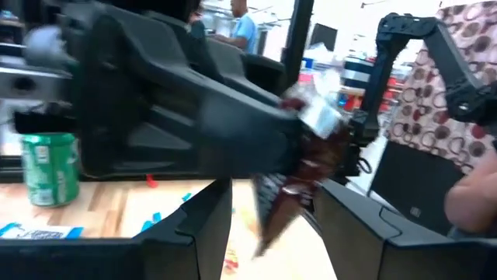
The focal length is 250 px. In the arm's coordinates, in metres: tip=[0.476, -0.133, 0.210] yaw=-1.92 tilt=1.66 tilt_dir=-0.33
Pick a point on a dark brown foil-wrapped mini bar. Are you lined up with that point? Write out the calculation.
Dark brown foil-wrapped mini bar: pixel (306, 168)
Going straight down, the gripper lands: below the image
Error right in the image ≈ 0.002 m
Error up in the image ≈ -0.034 m (as if seen from straight overhead; perspective puts the point's pixel above the landing spot)
Image right, in the arm's axes = (cos(yaw), sin(yaw)) = (cos(-1.92), sin(-1.92)) = (-0.342, -0.940)
Image up, in the arm's axes = (-sin(yaw), cos(yaw)) = (0.940, -0.342)
Move = error right · image right + error up · image up = 0.002 · (-0.342, -0.940) + (-0.034) · (0.940, -0.342) = (-0.033, 0.010) m
Goal = tip + move = (0.476, -0.133) + (-0.033, 0.010) = (0.443, -0.123) m
Distance to move = √((-0.033)² + 0.010²) = 0.034 m
Lined up (within 0.02 m)? 0.034 ≥ 0.02, so no
